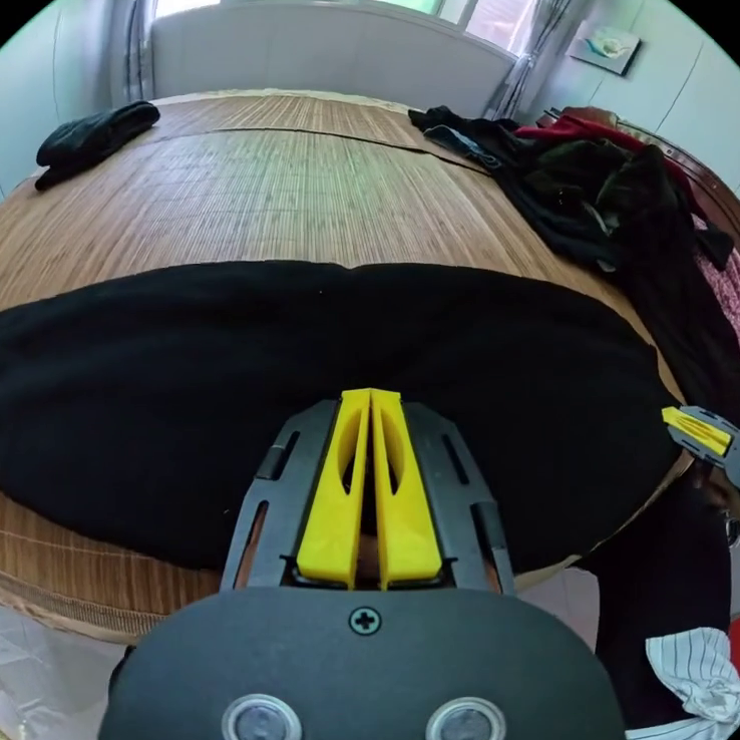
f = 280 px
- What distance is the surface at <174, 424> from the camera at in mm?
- It's 117 mm away.
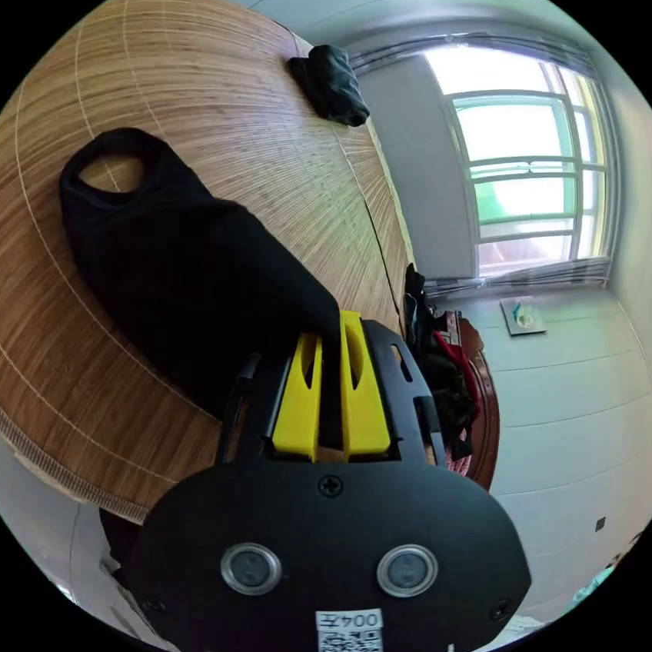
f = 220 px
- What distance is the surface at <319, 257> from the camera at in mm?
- It's 342 mm away.
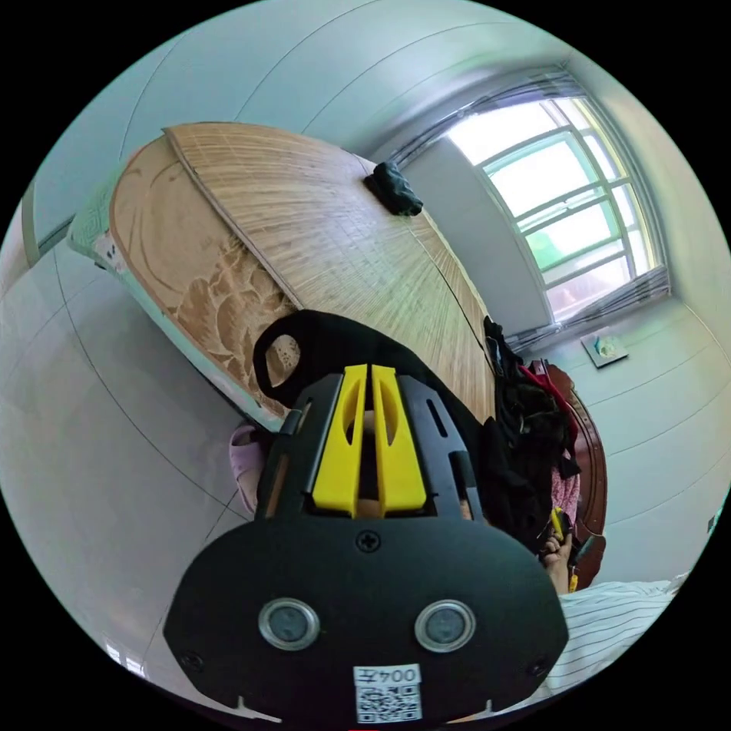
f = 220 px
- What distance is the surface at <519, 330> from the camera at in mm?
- It's 2291 mm away.
